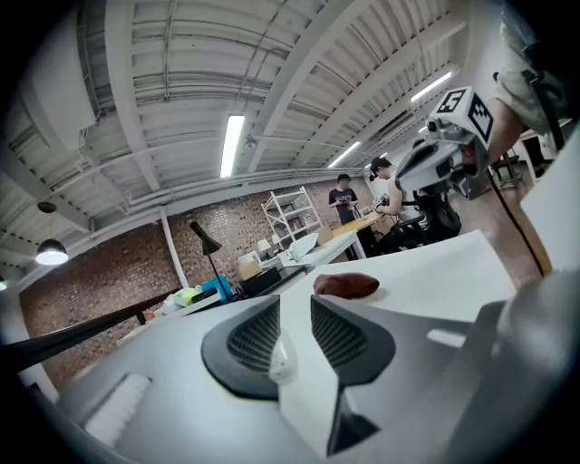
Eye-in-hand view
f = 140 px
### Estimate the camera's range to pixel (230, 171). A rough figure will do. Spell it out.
Seven feet

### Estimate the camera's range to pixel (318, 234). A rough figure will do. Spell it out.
Four feet

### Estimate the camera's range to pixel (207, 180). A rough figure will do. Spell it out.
Eight feet

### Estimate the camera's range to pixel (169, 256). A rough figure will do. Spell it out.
Seven feet

